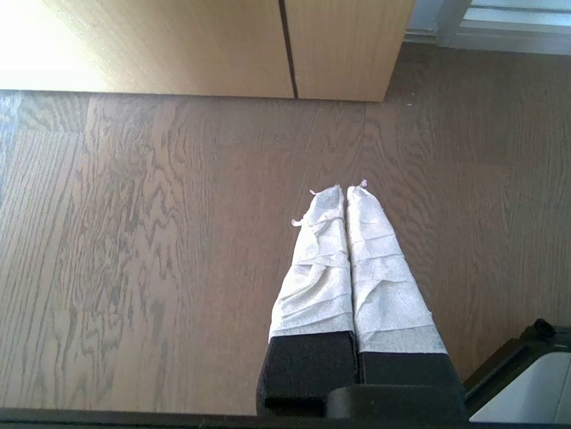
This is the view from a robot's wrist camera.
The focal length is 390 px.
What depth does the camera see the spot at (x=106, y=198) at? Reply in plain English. The camera's distance to the spot at (x=106, y=198) comes out to 70.0 cm.
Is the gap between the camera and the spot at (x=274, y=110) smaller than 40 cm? no
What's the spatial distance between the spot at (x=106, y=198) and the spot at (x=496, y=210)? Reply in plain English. The spot at (x=106, y=198) and the spot at (x=496, y=210) are 68.1 cm apart.
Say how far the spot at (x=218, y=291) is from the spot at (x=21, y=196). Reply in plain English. The actual distance between the spot at (x=218, y=291) and the spot at (x=21, y=196) is close to 40.1 cm.
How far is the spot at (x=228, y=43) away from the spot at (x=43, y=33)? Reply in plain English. Going straight from the spot at (x=228, y=43) to the spot at (x=43, y=33) covers 25.9 cm.
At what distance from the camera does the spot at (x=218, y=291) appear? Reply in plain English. From the lens, the spot at (x=218, y=291) is about 65.6 cm away.
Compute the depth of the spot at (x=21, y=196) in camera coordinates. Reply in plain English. The spot at (x=21, y=196) sits 71.6 cm from the camera.
